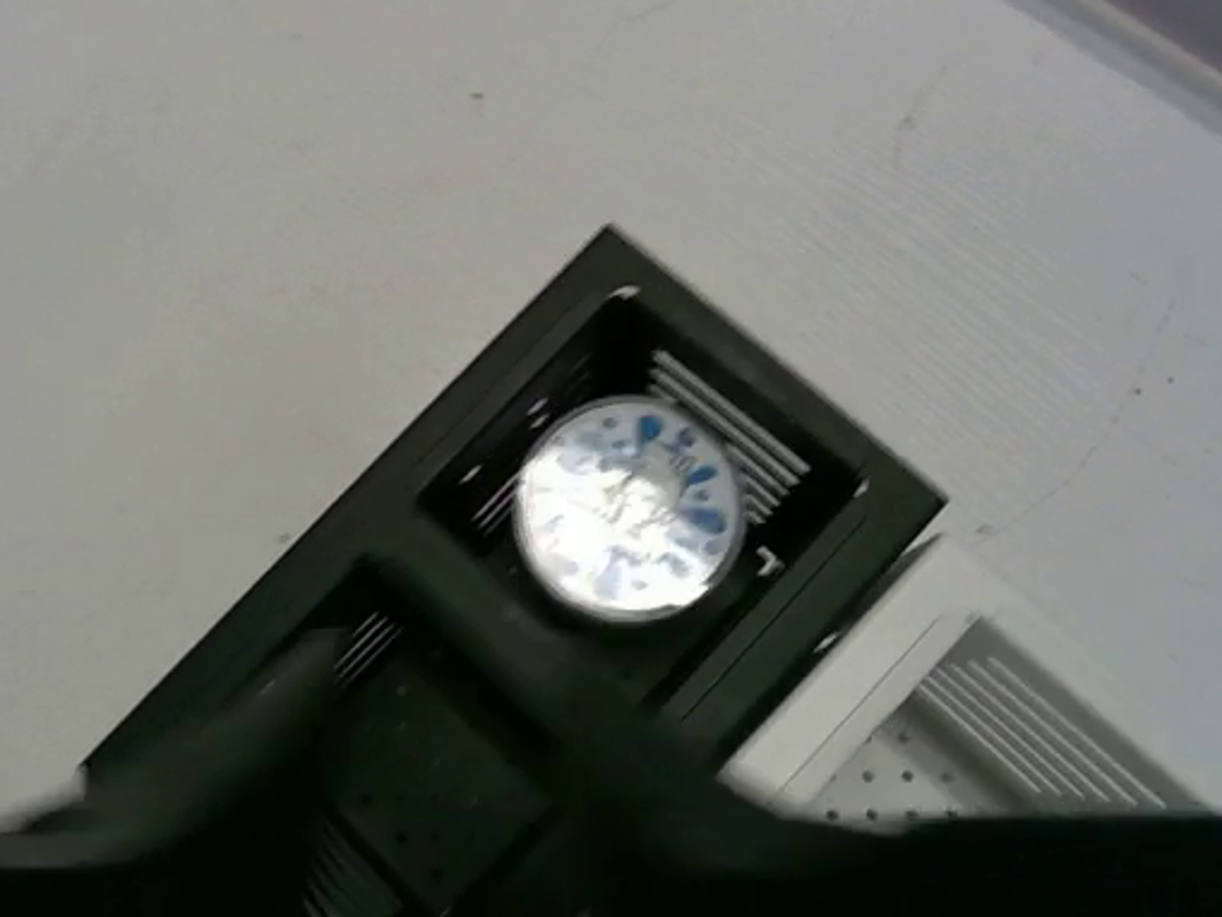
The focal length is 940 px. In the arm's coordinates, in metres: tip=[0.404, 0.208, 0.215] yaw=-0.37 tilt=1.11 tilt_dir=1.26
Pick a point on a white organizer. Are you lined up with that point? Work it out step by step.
White organizer: at (944, 711)
Going straight down, the gripper lands at: (493, 686)
Error right in the picture ≈ 0.126 m
Error up in the picture ≈ -0.003 m
Picture right, in the arm's axes = (cos(yaw), sin(yaw)) = (cos(-0.37), sin(-0.37)) = (0.932, -0.362)
Picture up, in the arm's axes = (-sin(yaw), cos(yaw)) = (0.362, 0.932)
Move = error right * picture right + error up * picture up = 0.126 * (0.932, -0.362) + (-0.003) * (0.362, 0.932) = (0.116, -0.048) m
New position = tip + move = (0.404, 0.208) + (0.116, -0.048) = (0.520, 0.160) m
Distance to move = sqrt(0.116^2 + (-0.048)^2) = 0.126 m
Lined up (within 0.02 m)? 0.126 >= 0.02, so no
